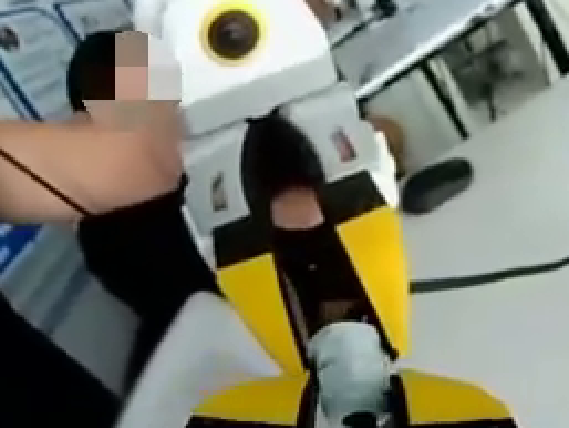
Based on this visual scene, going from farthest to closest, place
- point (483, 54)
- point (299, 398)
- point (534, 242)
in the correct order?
point (483, 54)
point (534, 242)
point (299, 398)

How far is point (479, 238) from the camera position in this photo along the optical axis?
1.467 feet

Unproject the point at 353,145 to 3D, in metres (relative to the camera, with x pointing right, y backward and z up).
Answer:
(0.030, -0.202, 0.030)

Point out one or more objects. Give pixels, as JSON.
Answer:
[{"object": "cable gland", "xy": [353, 369]}]

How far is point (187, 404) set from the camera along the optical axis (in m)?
0.328

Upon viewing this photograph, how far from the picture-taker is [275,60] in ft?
0.631

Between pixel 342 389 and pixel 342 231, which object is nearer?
pixel 342 389

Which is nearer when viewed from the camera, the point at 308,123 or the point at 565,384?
the point at 308,123

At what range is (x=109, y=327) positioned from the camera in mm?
1628

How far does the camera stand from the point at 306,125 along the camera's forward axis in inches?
8.14

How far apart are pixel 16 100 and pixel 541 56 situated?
2.315 meters

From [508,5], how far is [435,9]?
169 mm

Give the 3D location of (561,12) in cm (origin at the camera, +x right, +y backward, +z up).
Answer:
(114.3, -156.4, 81.4)

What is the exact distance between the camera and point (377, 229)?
18.1cm

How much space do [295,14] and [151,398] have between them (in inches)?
10.74

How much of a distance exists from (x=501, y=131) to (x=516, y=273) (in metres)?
0.264

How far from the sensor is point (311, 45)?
19.4cm

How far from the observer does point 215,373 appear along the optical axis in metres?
0.360
